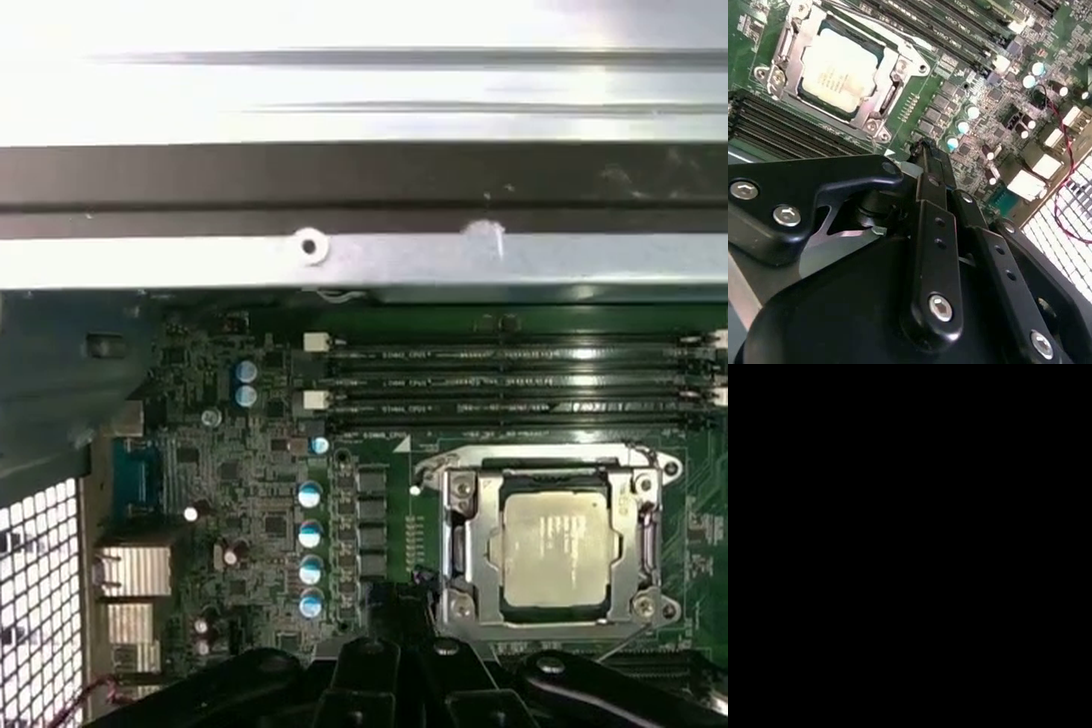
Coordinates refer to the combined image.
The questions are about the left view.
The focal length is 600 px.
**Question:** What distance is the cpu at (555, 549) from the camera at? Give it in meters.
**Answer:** 0.224 m

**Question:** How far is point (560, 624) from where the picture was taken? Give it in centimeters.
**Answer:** 22.8 cm

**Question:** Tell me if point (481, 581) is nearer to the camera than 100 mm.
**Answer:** No

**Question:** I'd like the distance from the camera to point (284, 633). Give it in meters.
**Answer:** 0.231 m

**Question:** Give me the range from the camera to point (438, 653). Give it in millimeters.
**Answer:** 111 mm

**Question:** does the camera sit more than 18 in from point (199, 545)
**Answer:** No

